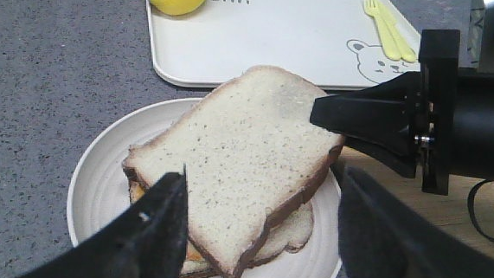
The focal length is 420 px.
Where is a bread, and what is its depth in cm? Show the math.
Pixel: (250, 149)
Edges: (197, 105), (295, 209)
Size in the image = sqrt((295 - 197)^2 + (209 - 105)^2) = 143 px
Real size ≈ 10.1 cm
Distance from the camera = focal length * real size / size in the image = 420 * 10.1 / 143 = 29.7 cm
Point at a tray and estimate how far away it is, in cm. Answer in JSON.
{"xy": [304, 25], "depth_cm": 56.8}
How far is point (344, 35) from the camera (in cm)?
57.2
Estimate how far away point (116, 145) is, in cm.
32.9
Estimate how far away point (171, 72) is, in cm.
42.8
